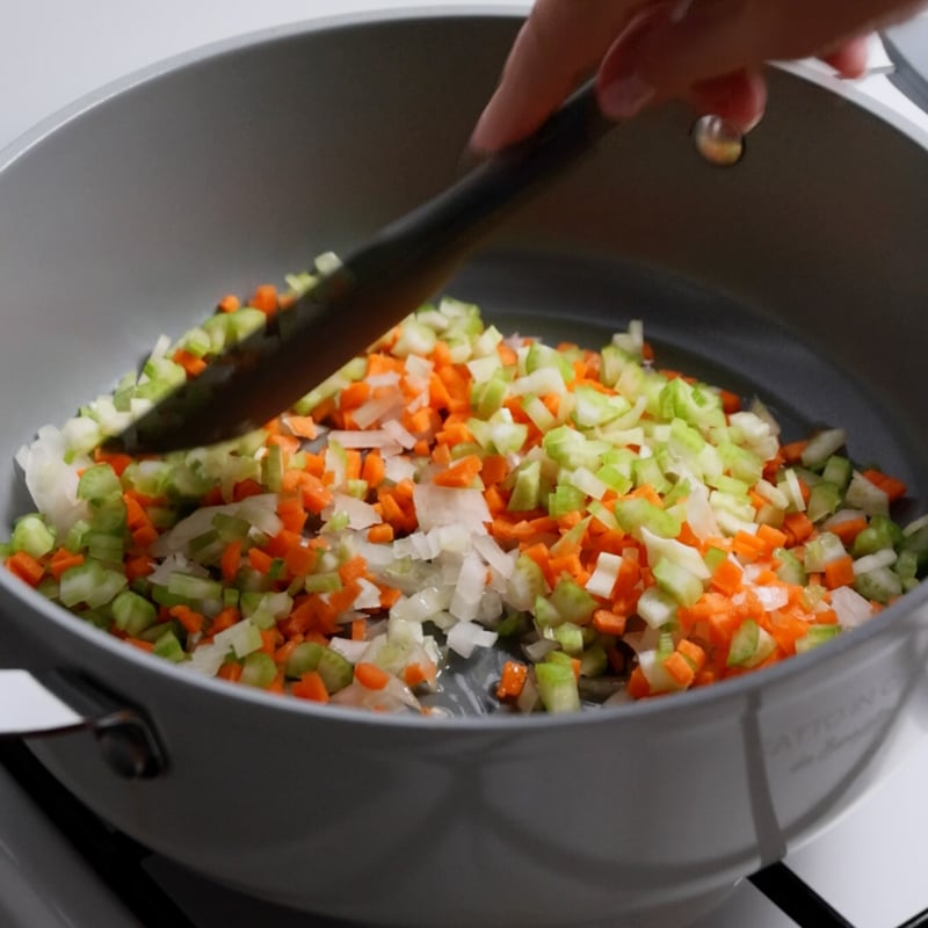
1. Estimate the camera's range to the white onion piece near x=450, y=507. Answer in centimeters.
53.9
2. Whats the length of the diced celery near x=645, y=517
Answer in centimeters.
1.9
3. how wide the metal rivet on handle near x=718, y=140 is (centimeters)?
1.8
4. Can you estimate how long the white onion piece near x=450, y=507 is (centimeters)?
2.2
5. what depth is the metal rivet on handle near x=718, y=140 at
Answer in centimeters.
57.5
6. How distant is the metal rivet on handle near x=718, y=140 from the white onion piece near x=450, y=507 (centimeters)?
14.0
